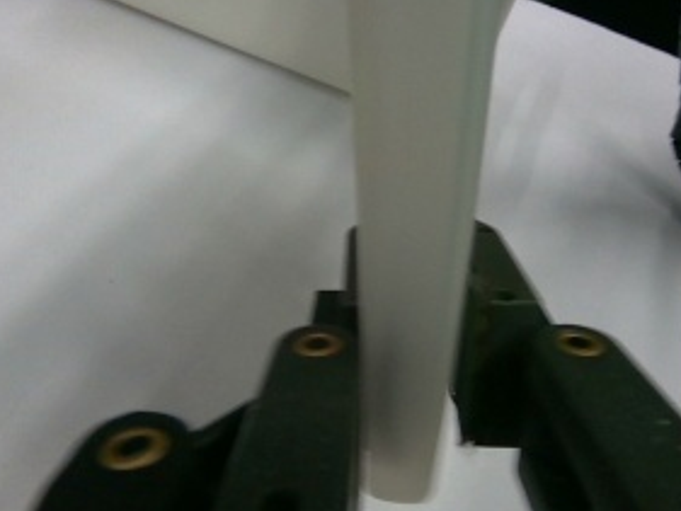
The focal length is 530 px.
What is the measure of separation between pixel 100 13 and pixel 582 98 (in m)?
0.310

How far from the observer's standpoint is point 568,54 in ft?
1.240

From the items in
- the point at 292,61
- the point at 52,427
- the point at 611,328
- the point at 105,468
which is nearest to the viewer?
the point at 105,468

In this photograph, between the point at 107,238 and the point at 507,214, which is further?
the point at 507,214

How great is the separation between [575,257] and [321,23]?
0.576 ft

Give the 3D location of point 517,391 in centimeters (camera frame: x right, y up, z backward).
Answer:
(2.8, -2.1, -8.1)

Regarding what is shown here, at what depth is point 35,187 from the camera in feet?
0.759

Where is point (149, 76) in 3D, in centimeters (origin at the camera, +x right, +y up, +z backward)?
(-10.4, 9.8, -28.9)

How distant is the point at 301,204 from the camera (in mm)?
248

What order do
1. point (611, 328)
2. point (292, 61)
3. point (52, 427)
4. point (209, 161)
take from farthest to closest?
point (292, 61) > point (209, 161) > point (611, 328) > point (52, 427)

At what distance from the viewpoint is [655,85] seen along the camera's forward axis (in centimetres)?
37.1

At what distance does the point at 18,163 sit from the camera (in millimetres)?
238

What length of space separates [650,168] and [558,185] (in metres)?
0.072

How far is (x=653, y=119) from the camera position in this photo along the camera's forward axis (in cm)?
34.2

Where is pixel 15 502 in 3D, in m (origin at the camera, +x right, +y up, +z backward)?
(-0.095, -0.072, -0.160)

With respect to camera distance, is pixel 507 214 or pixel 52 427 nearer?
pixel 52 427

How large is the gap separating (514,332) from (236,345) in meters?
0.138

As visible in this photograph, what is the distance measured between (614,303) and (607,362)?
0.194 metres

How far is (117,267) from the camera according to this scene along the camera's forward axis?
21.3cm

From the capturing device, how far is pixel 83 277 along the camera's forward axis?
208 millimetres

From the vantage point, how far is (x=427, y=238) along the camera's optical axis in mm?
67

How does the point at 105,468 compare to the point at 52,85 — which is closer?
the point at 105,468

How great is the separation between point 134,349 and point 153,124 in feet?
0.409
